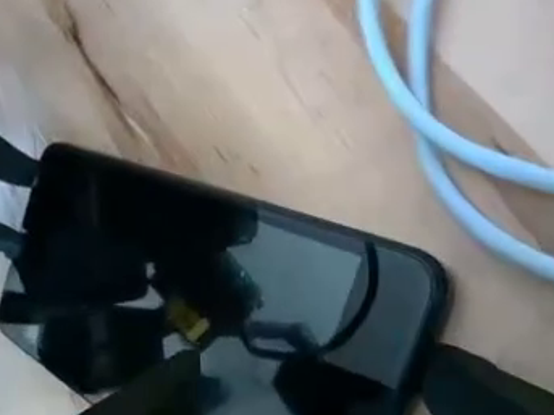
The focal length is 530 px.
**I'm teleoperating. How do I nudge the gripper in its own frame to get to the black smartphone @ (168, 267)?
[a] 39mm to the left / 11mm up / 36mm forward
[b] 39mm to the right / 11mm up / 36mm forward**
a

